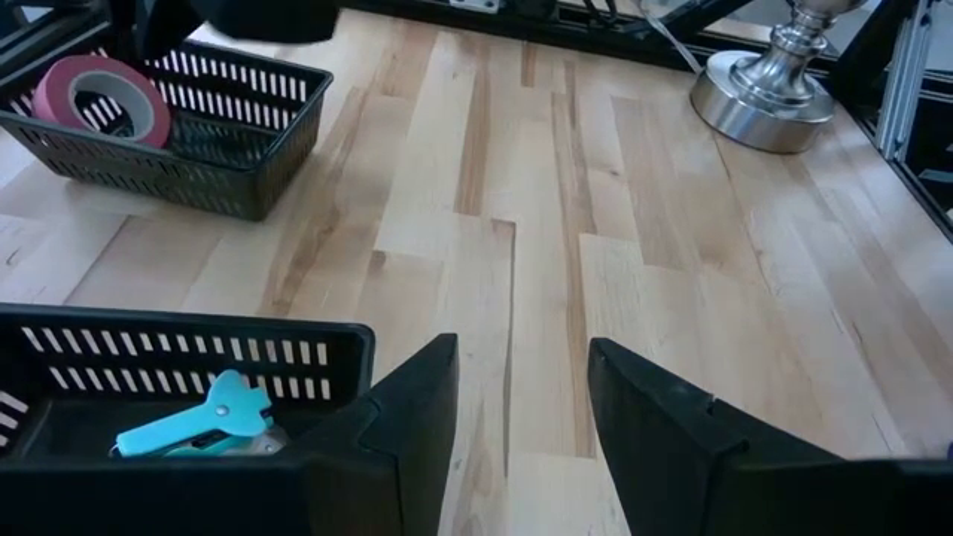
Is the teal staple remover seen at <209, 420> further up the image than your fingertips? no
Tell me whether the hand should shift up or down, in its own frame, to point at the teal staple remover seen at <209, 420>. down
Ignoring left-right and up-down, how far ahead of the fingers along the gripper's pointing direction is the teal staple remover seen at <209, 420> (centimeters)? roughly 5.8 cm
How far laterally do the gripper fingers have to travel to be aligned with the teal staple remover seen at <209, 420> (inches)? left by 4.6 in
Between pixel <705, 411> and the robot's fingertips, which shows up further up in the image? the robot's fingertips
